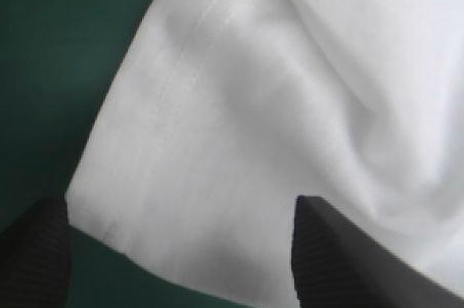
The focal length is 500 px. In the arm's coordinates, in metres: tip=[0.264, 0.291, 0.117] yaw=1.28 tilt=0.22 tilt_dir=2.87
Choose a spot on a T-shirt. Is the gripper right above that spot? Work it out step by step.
T-shirt: at (254, 136)
Going straight down, the gripper lands at: (176, 198)
Offset right in the picture ≈ 0.021 m
Offset up in the picture ≈ 0.019 m
Picture right, in the arm's axes = (cos(yaw), sin(yaw)) = (cos(1.28), sin(1.28)) = (0.287, 0.958)
Picture up, in the arm's axes = (-sin(yaw), cos(yaw)) = (-0.958, 0.287)
Move = offset right × picture right + offset up × picture up = 0.021 × (0.287, 0.958) + 0.019 × (-0.958, 0.287) = (-0.012, 0.026) m
Target = tip + move = (0.264, 0.291) + (-0.012, 0.026) = (0.252, 0.317) m
Length of the move = √((-0.012)² + 0.026²) = 0.029 m
Lined up (within 0.02 m)? 0.029 ≥ 0.02, so no
